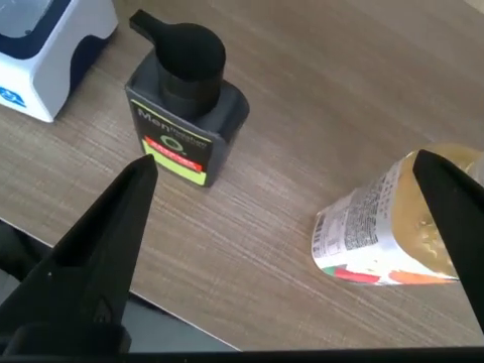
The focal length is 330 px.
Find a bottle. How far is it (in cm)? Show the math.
Position in the image: (191, 109)
Edge pixels: (127, 95), (247, 103)
Apparent size = √((247 - 127)² + (103 - 95)²) = 120 px
True size ≈ 6.3 cm
Depth = focal length × true size / apparent size = 330 × 6.3 / 120 = 17.3 cm
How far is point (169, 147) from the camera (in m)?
0.209
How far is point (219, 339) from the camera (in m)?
0.237
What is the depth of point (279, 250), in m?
0.266
